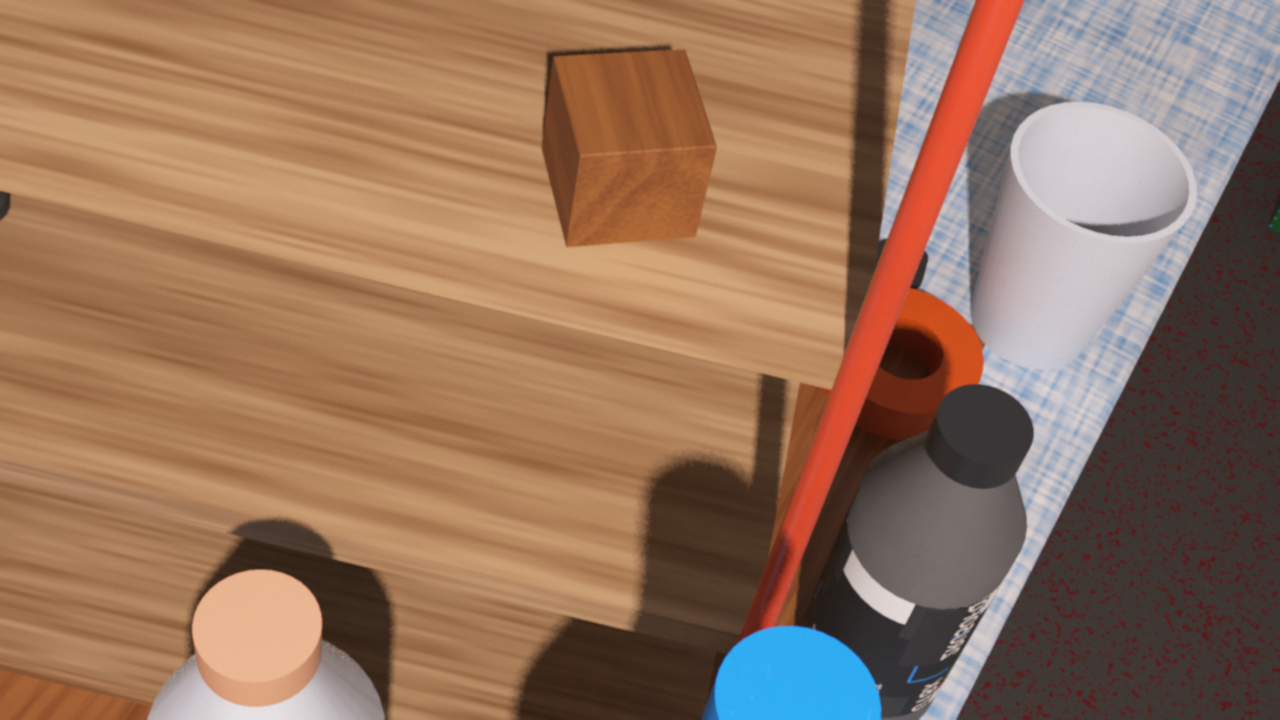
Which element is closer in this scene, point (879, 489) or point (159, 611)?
point (879, 489)

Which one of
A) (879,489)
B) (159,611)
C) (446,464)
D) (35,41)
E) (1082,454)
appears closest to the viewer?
(35,41)

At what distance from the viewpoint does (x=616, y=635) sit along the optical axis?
64.6 cm

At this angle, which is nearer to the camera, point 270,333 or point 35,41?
point 35,41

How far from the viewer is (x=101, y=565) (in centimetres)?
63.5

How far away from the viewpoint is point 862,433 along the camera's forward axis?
28.77 inches

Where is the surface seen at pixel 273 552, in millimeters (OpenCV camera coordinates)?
(-133, 70, 648)

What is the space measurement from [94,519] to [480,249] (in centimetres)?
30.2

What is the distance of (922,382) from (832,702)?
420 millimetres

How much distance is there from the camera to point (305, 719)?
440 mm

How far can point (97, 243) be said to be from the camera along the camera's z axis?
55.6 centimetres

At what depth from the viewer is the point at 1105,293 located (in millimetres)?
713

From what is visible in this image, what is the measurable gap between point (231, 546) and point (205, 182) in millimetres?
269

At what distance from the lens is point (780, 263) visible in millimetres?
414

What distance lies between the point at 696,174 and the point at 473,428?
162mm

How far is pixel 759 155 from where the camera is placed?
43.4 cm

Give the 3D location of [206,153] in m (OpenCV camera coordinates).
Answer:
(-0.100, -0.048, 0.411)
